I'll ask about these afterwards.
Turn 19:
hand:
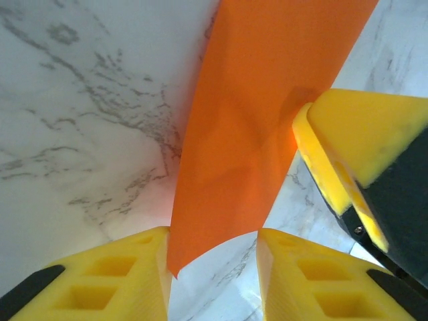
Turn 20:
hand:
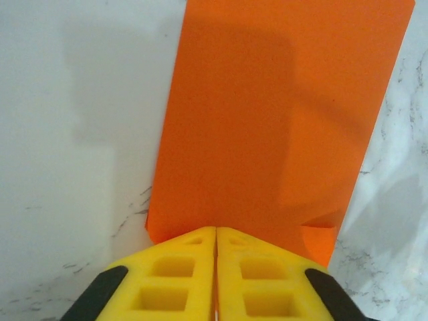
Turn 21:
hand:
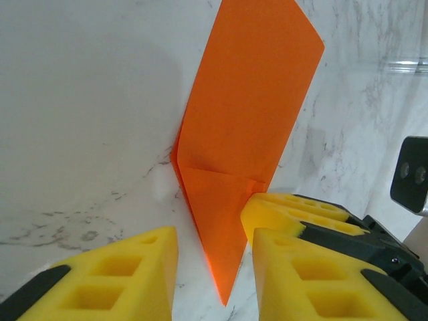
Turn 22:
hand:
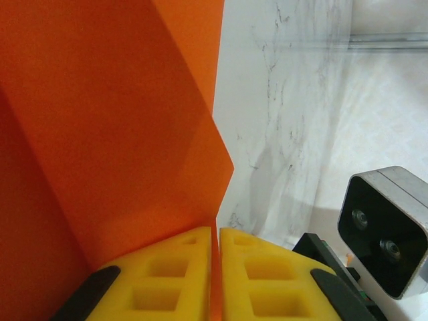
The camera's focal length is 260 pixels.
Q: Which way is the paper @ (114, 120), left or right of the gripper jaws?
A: left
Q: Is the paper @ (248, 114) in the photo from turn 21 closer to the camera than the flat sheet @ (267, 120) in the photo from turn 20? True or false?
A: false
